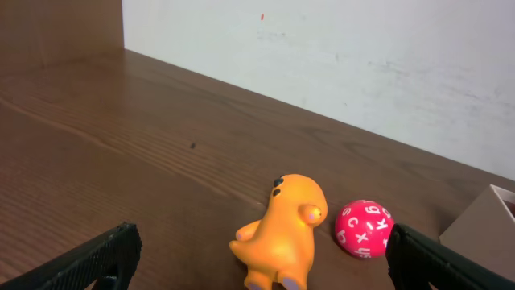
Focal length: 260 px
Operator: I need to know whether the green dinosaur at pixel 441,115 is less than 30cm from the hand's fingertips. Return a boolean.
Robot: green dinosaur not visible
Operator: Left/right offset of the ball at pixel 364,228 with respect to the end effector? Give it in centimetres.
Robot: right by 11.2
